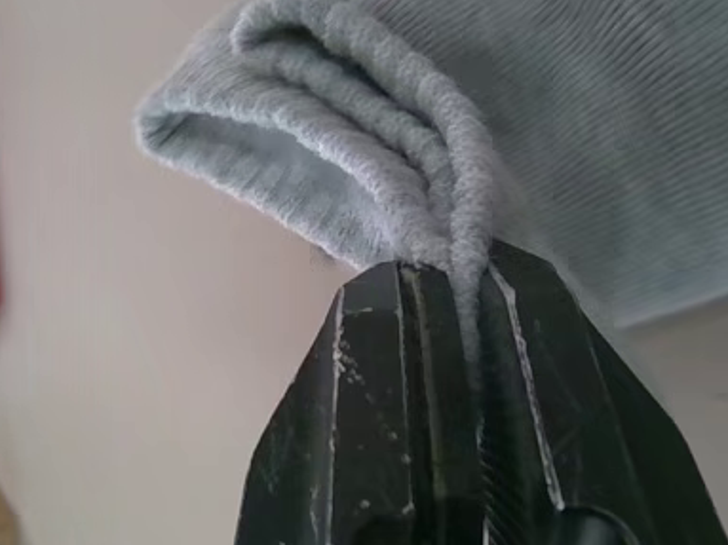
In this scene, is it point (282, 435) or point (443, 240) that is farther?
point (443, 240)

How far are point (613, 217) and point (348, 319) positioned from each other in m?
0.06

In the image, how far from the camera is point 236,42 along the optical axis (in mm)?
108

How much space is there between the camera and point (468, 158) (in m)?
0.09

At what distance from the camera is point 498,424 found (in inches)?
2.77

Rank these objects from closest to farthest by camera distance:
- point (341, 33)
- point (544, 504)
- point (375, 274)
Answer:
point (544, 504), point (375, 274), point (341, 33)

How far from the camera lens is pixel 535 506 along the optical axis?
61 millimetres

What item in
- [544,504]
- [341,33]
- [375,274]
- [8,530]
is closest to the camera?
[544,504]

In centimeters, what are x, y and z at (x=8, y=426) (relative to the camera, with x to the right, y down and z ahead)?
(-18.1, 7.8, 38.5)

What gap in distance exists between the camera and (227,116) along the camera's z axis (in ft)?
0.35

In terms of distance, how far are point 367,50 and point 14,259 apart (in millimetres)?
293

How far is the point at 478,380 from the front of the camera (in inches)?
2.98

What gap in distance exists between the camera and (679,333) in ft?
0.43

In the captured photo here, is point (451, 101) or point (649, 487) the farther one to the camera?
point (451, 101)

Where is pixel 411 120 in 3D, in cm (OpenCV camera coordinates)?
(0.6, -2.1, 10.1)

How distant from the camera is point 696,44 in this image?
10.3cm

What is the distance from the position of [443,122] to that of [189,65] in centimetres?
4.0

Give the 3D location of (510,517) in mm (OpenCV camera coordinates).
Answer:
(13, 21, 66)

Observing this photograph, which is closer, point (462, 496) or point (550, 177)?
point (462, 496)

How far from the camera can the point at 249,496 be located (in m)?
0.06

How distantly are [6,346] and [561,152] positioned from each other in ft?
1.09

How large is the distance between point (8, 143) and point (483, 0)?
0.28 meters

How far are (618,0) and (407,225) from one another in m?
0.05
